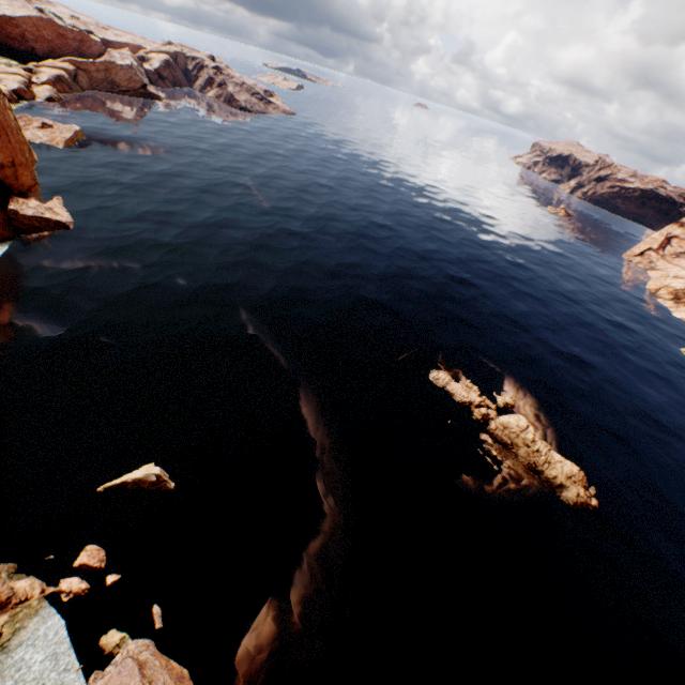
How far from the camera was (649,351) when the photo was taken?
176 feet

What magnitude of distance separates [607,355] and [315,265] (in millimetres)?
44116

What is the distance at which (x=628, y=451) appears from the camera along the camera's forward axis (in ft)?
117

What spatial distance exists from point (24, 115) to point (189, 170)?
28.7 meters

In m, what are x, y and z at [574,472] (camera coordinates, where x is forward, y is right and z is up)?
(29.77, 20.14, -11.30)

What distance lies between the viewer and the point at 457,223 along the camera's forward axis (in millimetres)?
79625

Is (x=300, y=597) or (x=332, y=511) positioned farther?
(x=332, y=511)

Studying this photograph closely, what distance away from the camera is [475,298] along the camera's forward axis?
53.3m

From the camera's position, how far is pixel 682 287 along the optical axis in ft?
230

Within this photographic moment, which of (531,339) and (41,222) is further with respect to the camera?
(531,339)

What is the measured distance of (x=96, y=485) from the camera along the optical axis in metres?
21.7

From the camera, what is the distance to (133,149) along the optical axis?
6638 centimetres

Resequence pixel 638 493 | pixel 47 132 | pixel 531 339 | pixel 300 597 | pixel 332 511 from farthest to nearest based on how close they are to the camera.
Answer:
pixel 47 132 → pixel 531 339 → pixel 638 493 → pixel 332 511 → pixel 300 597

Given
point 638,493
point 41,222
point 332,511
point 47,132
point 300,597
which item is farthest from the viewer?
point 47,132

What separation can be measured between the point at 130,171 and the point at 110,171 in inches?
113

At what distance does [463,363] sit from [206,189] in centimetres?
5194

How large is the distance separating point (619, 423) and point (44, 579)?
5116 cm

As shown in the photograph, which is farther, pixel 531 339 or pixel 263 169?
pixel 263 169

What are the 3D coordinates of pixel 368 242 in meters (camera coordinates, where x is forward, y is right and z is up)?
(59.62, 4.57, 17.42)

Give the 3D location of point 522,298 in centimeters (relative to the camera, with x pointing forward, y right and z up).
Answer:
(5744, 3024, 745)

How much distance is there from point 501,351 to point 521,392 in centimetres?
683

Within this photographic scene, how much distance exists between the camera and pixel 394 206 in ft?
256

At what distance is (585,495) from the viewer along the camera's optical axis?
2931 cm
